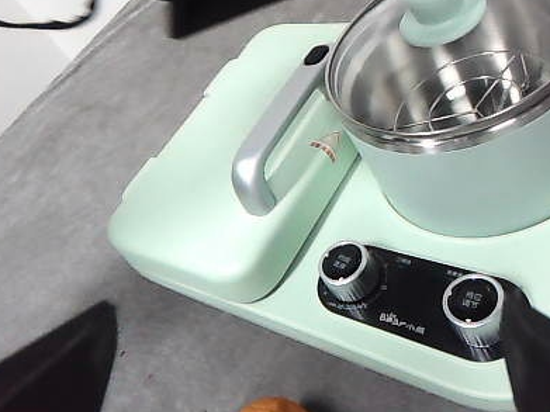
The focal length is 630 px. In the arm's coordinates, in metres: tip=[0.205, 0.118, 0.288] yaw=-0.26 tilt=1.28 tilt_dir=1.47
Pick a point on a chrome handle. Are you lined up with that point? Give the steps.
Chrome handle: at (248, 169)
Where the gripper would land if it went straight down: below the image
Offset right in the image ≈ -0.110 m
Offset up in the image ≈ 0.238 m
Image right, in the arm's axes = (cos(yaw), sin(yaw)) = (cos(-0.26), sin(-0.26)) = (0.966, -0.257)
Image up, in the arm's axes = (-sin(yaw), cos(yaw)) = (0.257, 0.966)
Move = offset right × image right + offset up × image up = -0.110 × (0.966, -0.257) + 0.238 × (0.257, 0.966) = (-0.045, 0.258) m
New position = tip + move = (0.205, 0.118) + (-0.045, 0.258) = (0.160, 0.376) m
Length of the move = √((-0.045)² + 0.258²) = 0.262 m
Lined up (within 0.02 m)? 0.262 ≥ 0.02, so no
